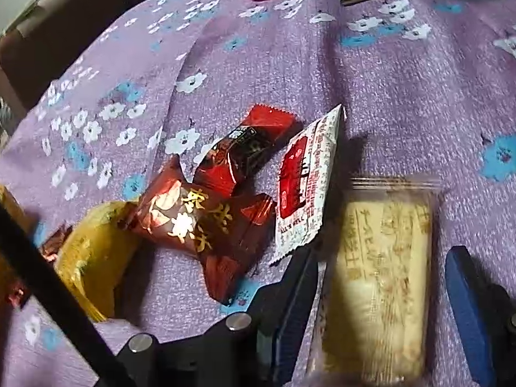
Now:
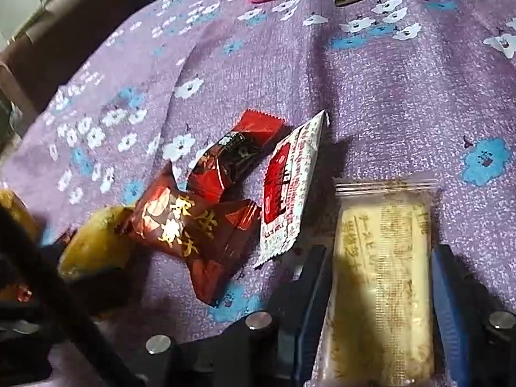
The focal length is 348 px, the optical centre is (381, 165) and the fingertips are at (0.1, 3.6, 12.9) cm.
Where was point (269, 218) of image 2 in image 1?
[286, 213]
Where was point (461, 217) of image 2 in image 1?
[482, 211]
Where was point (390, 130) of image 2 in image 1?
[406, 127]
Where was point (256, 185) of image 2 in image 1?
[269, 180]
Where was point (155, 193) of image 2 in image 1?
[164, 186]
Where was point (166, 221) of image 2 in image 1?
[177, 215]
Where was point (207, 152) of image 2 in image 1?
[216, 146]
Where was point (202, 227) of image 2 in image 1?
[217, 221]
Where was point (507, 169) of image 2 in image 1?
out of view
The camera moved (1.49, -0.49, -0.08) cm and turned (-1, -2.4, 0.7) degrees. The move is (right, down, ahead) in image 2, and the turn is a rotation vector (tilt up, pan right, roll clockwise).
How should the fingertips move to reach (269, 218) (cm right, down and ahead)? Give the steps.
In image 1: (286, 213)
Lens distortion: too large to triangulate
Depth ≈ 14.1 cm
Right of the camera ≈ -4.8 cm
Down from the camera ≈ 2.3 cm
Offset = (right, down, depth) - fingertips = (-4.8, 2.3, 14.1) - (0.1, 3.6, 12.9) = (-4.9, -1.3, 1.2) cm
Between the fingers? no
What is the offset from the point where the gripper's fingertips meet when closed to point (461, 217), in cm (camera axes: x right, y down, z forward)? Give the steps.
In image 1: (482, 211)
Lens distortion: too large to triangulate
Depth ≈ 13.2 cm
Right of the camera = (x - centre x) * depth / focal length = (461 - 381) * 13.2 / 348 = 3.0 cm
Down from the camera = (y - centre y) * depth / focal length = (217 - 165) * 13.2 / 348 = 2.0 cm
Offset = (right, down, depth) - fingertips = (3.0, 2.0, 13.2) - (0.1, 3.6, 12.9) = (2.9, -1.6, 0.3) cm
Between the fingers? maybe
